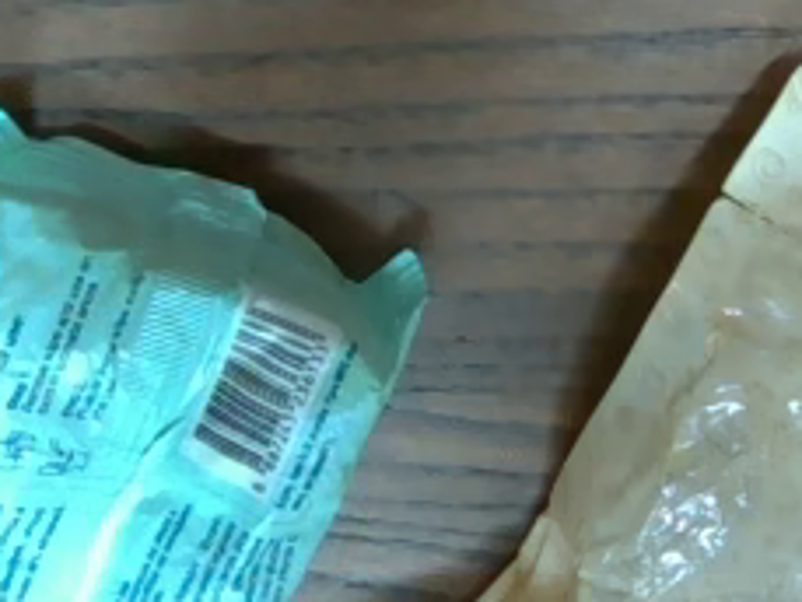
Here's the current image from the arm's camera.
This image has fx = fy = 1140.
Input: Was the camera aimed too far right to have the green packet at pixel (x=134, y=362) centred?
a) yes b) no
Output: a
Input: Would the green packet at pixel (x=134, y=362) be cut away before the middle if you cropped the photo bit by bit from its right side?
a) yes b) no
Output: b
